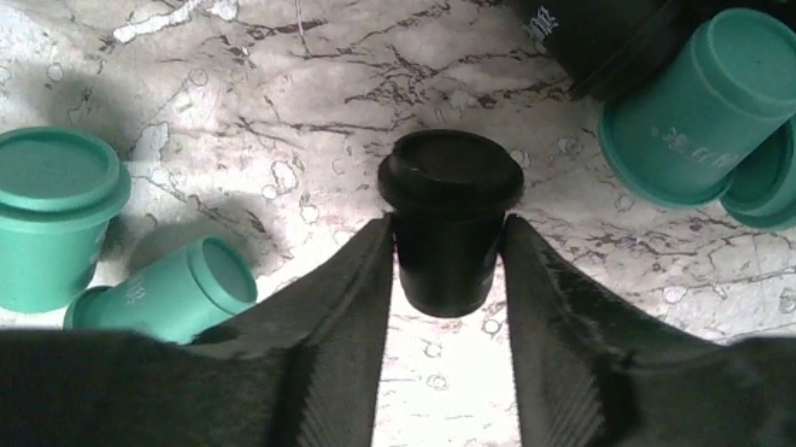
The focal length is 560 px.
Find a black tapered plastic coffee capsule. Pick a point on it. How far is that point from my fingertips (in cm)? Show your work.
Where the fingertips would meet: pixel (435, 232), depth ≈ 14.9 cm
Black tapered plastic coffee capsule: pixel (449, 182), depth ≈ 12.7 cm
Forward = object depth − fingertip depth = 12.7 − 14.9 = -2.2 cm
Right of the fingertips ≈ 0.4 cm
Down from the fingertips ≈ -1.4 cm
Total distance = √(forward² + right² + down²) = √((-2.2)² + 0.4² + (-1.4)²) = 2.6 cm
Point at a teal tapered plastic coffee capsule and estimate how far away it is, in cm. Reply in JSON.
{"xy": [64, 182], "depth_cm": 13.5}
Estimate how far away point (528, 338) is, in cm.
9.6
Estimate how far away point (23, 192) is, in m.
0.129
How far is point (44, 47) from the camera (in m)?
0.149
